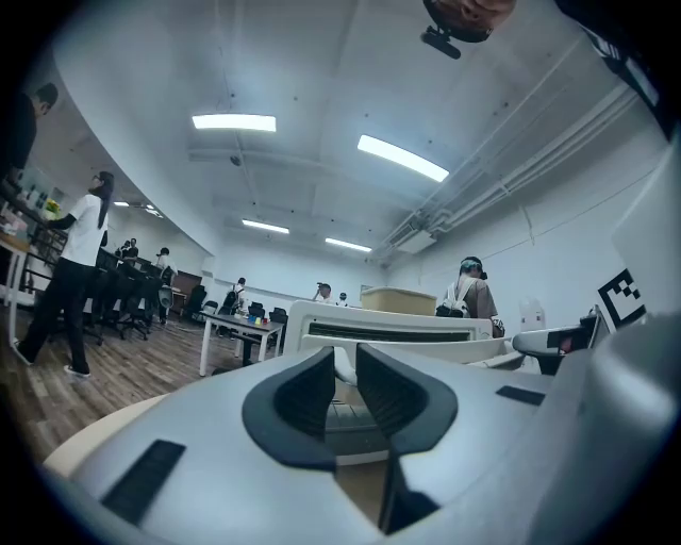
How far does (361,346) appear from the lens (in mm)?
99

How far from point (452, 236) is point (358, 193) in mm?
2108

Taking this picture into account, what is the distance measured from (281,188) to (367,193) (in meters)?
1.781

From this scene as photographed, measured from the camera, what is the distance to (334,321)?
0.201m

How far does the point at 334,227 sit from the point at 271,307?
106.67 inches

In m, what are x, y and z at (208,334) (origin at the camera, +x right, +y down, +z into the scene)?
(-1.488, 0.740, 1.414)

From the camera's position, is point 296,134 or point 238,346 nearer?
point 296,134

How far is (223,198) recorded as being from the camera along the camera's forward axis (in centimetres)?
332.0

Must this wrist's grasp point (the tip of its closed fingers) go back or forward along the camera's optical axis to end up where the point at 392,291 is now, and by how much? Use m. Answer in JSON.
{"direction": "forward", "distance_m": 0.168}

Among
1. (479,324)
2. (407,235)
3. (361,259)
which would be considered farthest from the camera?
(361,259)

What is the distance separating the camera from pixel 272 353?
8.816 feet

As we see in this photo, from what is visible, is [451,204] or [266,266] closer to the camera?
[451,204]

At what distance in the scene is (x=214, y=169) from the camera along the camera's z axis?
8.184 ft

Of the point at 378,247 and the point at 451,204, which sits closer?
the point at 451,204

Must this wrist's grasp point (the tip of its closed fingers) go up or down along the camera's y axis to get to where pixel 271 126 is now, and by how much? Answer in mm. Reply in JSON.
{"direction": "up", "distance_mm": 1602}

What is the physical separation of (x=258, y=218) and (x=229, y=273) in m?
1.712

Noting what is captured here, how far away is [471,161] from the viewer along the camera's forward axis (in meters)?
1.737

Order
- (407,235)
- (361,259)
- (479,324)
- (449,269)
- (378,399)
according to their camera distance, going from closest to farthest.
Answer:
(378,399) → (479,324) → (449,269) → (407,235) → (361,259)

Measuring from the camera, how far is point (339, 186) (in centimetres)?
285.5

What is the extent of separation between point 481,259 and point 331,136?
3.068 m

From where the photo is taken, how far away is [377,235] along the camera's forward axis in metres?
4.186

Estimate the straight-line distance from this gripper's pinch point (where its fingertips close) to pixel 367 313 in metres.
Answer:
0.105

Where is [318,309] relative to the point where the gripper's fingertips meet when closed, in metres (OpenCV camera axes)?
(-0.037, -0.002, 0.088)

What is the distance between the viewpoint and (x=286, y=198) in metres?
3.311

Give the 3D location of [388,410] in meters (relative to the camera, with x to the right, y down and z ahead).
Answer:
(0.026, 0.078, 0.069)

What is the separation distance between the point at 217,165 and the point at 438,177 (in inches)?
152.96

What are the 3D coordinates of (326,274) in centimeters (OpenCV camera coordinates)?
(-44.0, 15.6, 460.8)
